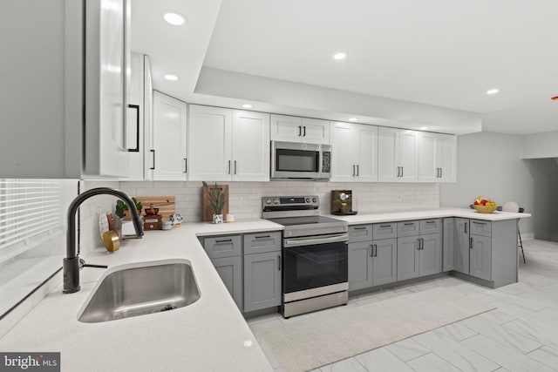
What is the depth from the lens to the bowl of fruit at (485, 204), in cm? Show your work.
Edge pixels: (473, 202), (496, 209)
Physical size across the line of sight ≈ 36.0 cm
Apparent size = sqrt((496 - 473)^2 + (209 - 202)^2) = 24 px
Focal length ≈ 270 px
Depth = focal length * physical size / apparent size = 270 * 36.0 / 24 = 405.0 cm
